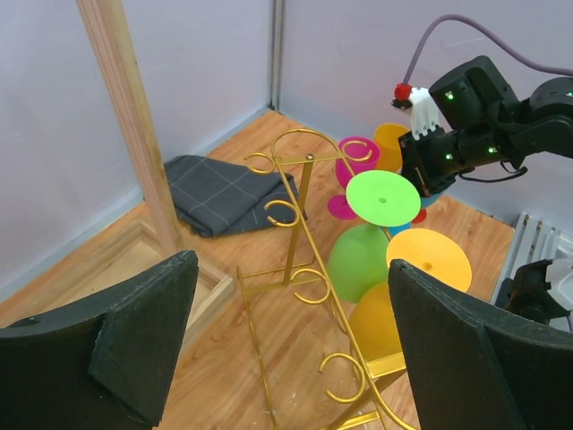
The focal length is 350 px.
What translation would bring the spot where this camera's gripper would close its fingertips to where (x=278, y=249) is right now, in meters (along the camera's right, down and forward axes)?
(-0.026, 0.045, 0.562)

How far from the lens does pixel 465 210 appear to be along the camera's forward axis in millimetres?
819

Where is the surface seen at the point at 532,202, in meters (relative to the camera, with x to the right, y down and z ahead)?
(0.555, -0.035, 0.799)

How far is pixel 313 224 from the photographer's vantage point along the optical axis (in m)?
0.76

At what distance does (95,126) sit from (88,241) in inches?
9.06

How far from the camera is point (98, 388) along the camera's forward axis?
0.247 feet

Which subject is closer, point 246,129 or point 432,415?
point 432,415

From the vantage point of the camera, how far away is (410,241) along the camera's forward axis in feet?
1.05

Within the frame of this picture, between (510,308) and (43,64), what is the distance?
0.82 metres

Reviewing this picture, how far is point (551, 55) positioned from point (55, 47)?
2.683ft

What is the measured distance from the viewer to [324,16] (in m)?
0.81

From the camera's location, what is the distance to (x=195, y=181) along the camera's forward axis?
0.78 metres

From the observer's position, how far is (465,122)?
0.42m

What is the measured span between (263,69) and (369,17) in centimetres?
31.8

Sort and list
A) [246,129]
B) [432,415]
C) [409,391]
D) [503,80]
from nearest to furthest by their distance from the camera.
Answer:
[432,415] < [503,80] < [409,391] < [246,129]

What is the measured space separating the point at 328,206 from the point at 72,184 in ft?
1.69

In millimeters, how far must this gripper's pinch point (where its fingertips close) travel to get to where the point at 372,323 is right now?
265

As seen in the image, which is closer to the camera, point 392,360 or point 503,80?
point 392,360

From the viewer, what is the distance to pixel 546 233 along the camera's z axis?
79.1 cm

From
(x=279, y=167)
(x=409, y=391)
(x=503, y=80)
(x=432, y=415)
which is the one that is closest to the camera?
(x=432, y=415)

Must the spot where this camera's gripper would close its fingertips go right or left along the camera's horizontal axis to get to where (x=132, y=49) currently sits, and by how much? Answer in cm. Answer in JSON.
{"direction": "left", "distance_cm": 15.4}

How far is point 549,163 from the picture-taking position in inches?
28.64

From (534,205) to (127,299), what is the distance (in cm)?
93.3

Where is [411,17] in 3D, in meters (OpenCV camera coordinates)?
(0.243, -0.409, 0.706)

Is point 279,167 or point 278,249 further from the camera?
point 278,249

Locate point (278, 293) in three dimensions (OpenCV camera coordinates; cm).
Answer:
(-2.4, 13.9, 64.8)

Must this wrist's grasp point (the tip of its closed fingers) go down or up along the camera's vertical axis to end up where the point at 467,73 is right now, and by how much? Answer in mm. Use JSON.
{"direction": "up", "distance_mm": 184}
